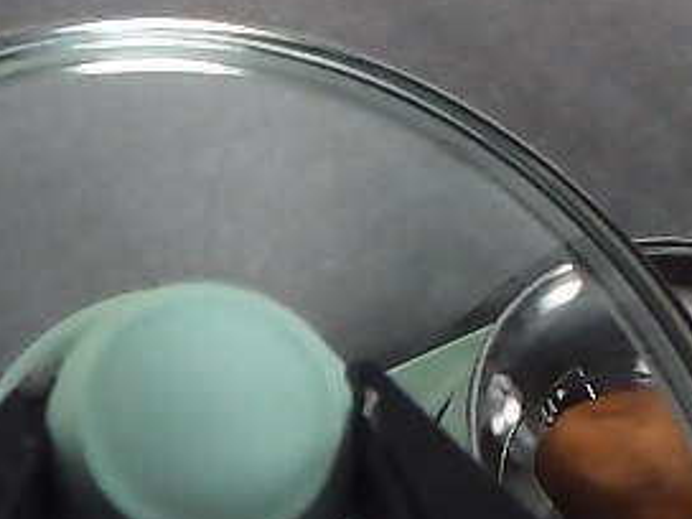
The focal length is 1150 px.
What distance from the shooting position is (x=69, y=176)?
0.17 m

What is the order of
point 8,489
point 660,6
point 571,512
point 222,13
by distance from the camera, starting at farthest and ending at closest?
point 660,6, point 222,13, point 571,512, point 8,489

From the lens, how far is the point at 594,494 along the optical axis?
0.37 meters

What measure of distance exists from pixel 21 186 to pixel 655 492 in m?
0.24

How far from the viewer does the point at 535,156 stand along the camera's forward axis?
0.583ft

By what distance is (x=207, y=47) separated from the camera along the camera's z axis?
0.17 m

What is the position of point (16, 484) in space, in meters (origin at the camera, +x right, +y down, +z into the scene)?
(-0.028, 0.019, 0.097)

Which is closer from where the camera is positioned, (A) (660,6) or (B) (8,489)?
(B) (8,489)

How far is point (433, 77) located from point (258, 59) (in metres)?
0.44

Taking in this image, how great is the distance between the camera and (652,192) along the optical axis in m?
0.59

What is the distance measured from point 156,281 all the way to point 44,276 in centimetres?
2.0

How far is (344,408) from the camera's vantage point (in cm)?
11.0

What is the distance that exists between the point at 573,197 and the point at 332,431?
0.08 metres

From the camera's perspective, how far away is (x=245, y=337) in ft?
0.36

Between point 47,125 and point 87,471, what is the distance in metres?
0.08

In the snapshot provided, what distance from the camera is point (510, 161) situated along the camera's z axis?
17.7 centimetres

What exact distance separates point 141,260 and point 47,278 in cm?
1.6

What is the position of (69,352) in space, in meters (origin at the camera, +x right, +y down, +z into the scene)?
(-0.026, 0.009, 0.110)

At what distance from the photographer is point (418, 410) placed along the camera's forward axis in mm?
110

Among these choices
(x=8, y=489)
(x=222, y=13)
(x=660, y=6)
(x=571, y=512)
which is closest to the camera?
(x=8, y=489)

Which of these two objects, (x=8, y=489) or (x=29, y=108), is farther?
(x=29, y=108)

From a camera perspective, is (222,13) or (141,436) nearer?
(141,436)

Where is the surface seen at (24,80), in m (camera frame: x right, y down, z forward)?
(-0.047, -0.026, 0.162)
